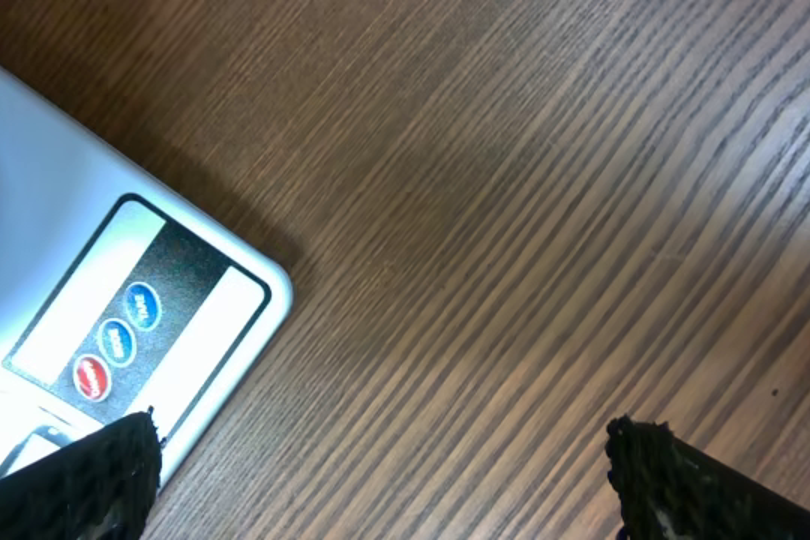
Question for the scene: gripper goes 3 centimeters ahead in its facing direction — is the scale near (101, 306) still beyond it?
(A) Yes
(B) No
(A) Yes
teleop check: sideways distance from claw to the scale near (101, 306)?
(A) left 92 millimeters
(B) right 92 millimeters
(A) left 92 millimeters
